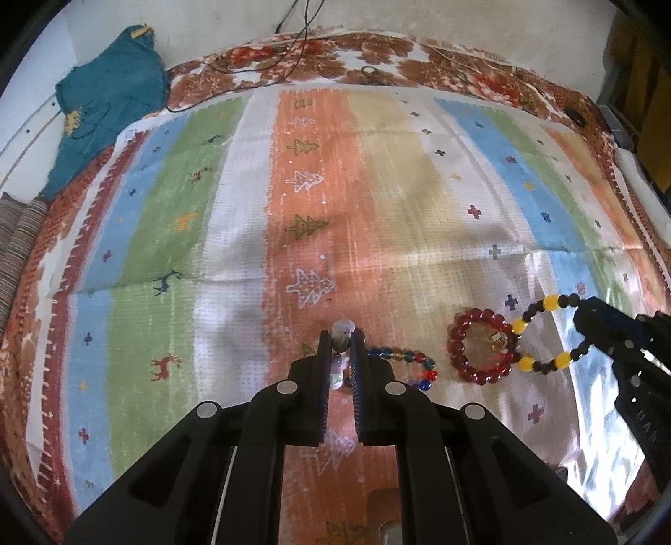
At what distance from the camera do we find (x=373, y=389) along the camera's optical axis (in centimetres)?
8.0

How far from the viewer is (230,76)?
447 millimetres

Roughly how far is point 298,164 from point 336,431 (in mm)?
286

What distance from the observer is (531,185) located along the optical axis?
0.303 m

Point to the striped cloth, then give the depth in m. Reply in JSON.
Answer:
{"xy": [378, 189], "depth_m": 0.276}

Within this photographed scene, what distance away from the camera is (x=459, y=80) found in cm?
47.3

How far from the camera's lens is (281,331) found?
0.203 m

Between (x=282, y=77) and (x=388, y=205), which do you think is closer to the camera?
(x=388, y=205)

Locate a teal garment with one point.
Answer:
(109,105)

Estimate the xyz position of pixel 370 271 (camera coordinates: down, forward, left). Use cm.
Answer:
(-0.5, 23.0, -2.8)

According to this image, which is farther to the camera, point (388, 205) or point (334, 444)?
point (388, 205)

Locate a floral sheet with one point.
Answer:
(378, 55)

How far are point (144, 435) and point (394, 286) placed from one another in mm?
269

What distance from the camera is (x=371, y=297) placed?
0.220 metres

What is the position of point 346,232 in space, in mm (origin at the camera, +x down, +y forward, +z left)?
(-43, 248, -6)

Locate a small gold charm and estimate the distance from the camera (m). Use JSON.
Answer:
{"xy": [498, 338], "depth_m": 0.198}

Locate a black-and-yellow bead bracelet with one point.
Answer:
(545, 336)

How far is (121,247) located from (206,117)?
0.950 ft

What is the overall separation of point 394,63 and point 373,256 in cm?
57.7

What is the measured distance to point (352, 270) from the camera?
231 mm

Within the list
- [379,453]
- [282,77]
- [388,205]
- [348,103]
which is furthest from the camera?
[282,77]

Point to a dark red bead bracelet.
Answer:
[478, 346]

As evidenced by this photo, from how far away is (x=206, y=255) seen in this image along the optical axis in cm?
22.9
